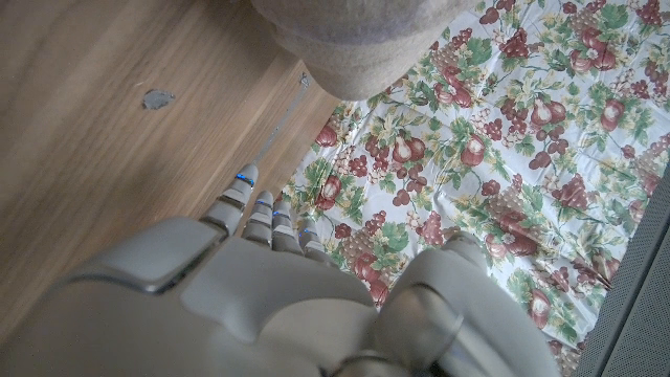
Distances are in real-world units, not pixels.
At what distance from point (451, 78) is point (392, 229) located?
1.495 ft

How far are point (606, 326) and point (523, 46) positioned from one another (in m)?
1.322

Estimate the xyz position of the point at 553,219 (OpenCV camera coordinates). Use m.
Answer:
(0.615, 0.064, 0.640)

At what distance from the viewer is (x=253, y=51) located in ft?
0.769

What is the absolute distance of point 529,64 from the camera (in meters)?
0.684

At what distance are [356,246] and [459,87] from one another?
52.9 centimetres

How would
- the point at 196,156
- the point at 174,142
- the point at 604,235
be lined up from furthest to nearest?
the point at 604,235
the point at 196,156
the point at 174,142

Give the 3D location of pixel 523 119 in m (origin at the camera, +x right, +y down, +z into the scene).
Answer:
(0.560, -0.199, 0.671)

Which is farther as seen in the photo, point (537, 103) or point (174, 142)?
point (537, 103)

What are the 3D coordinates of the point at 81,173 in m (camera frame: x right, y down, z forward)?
(-0.165, -0.013, 0.154)

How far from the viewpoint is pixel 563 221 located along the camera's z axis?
64.4 centimetres

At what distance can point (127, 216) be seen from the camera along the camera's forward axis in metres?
0.208

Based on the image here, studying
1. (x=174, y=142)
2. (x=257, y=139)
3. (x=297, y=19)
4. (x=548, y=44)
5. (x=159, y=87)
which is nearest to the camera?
(x=297, y=19)

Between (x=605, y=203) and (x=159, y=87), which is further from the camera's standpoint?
(x=605, y=203)

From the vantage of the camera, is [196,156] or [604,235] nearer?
[196,156]

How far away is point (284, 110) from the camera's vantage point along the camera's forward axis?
0.372 metres

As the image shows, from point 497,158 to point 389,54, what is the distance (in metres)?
0.659

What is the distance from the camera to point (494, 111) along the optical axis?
683mm

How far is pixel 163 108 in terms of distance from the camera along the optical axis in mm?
181

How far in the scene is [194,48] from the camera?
0.572 ft

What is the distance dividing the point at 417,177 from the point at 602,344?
4.396 feet

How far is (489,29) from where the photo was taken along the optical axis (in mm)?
709

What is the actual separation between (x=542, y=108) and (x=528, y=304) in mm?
506
